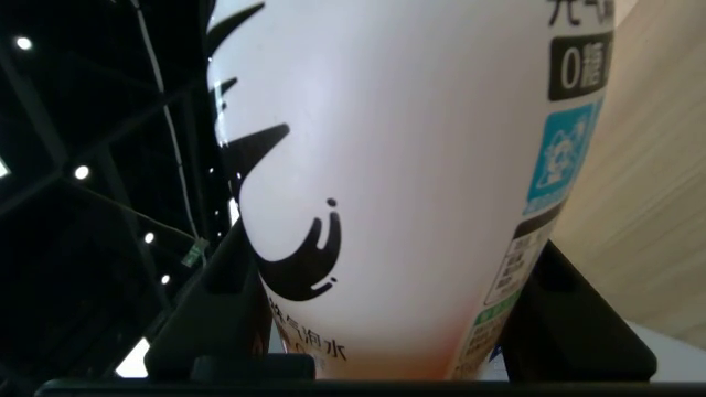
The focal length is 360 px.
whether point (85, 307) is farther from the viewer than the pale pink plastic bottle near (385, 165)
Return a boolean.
True
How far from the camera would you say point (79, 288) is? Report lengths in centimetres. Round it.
326
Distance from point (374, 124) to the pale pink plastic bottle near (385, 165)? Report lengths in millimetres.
7
